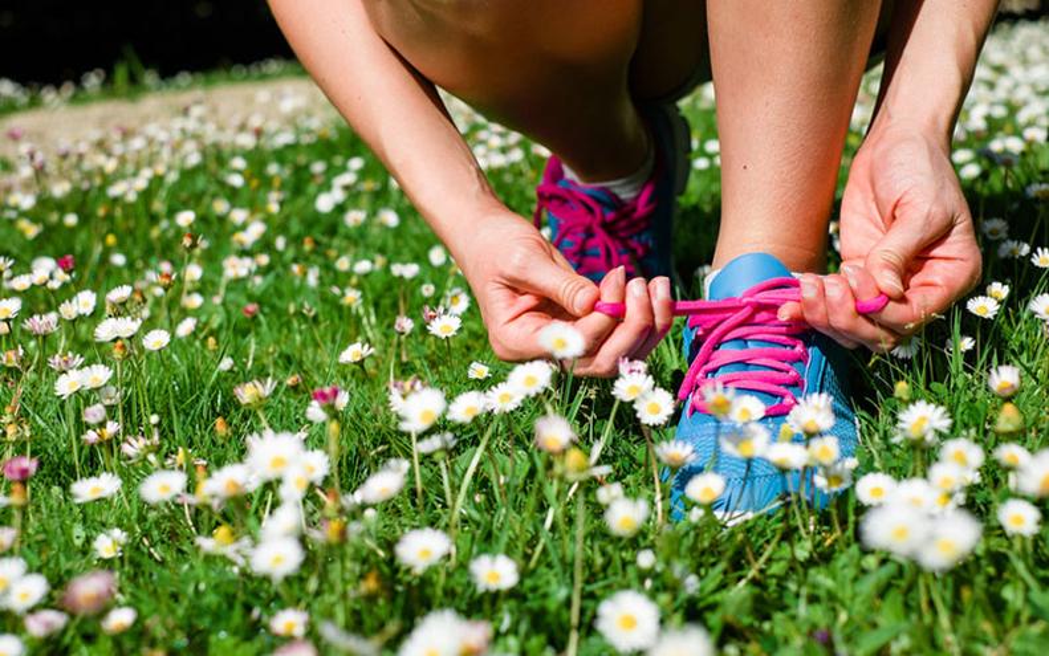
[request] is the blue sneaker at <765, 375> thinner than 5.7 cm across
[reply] No
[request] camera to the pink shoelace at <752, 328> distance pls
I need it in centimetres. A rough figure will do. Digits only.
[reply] 92
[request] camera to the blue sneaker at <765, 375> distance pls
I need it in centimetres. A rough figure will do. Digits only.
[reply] 91
